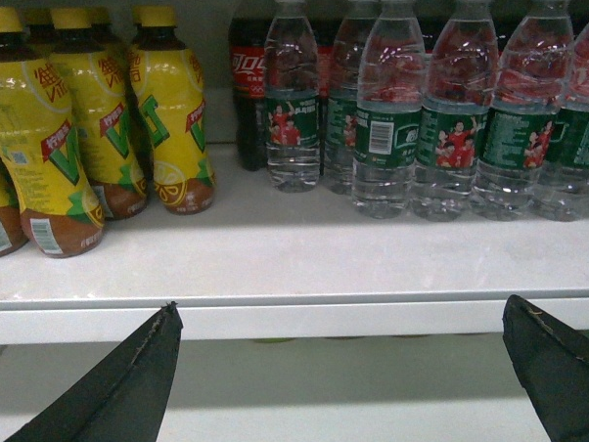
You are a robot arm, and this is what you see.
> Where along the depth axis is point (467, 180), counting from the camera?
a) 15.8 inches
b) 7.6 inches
a
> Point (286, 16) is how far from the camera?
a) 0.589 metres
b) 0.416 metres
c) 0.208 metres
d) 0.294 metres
b
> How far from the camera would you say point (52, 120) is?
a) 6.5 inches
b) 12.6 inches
b
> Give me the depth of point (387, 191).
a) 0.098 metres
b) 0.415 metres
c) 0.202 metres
b
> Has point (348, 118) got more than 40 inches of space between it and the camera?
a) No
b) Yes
a
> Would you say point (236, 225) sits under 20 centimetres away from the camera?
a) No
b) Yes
a
